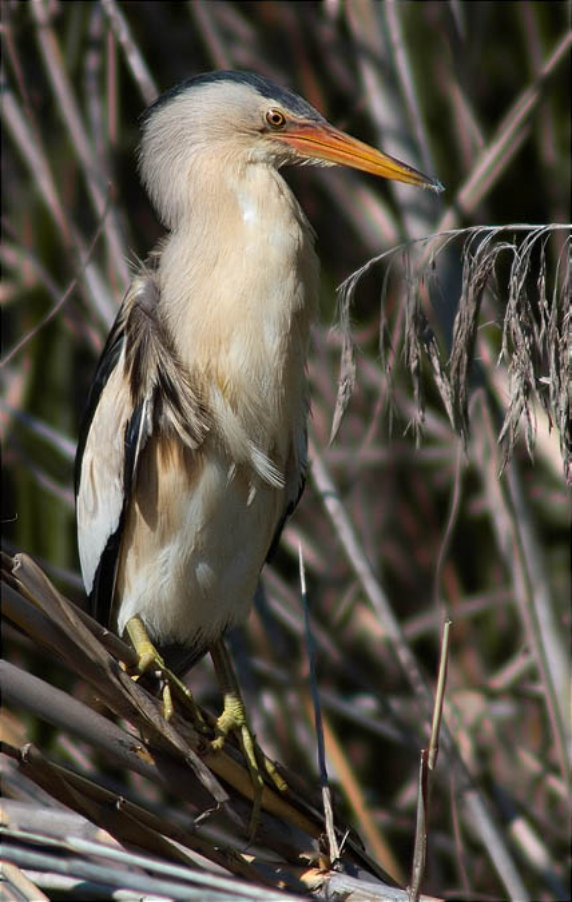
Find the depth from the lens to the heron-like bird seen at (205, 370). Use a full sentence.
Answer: The range from the camera to the heron-like bird seen at (205, 370) is 69.2 centimeters.
